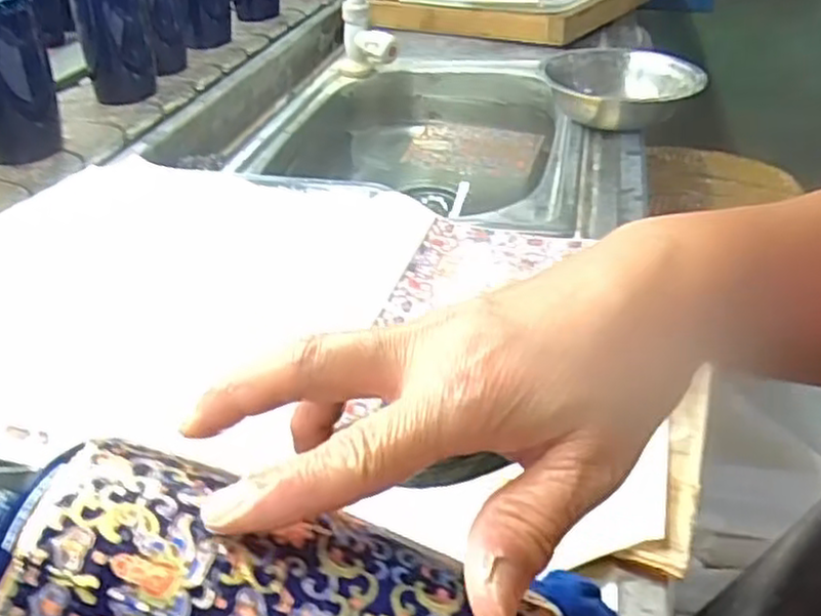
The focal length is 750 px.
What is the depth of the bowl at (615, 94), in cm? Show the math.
Opposite edges: (545, 79), (708, 79)
Actual span ~ 17.2 cm
Apparent span = 708 - 545 = 163 px
Depth = focal length * actual span / apparent span = 750 * 17.2 / 163 = 79.1 cm
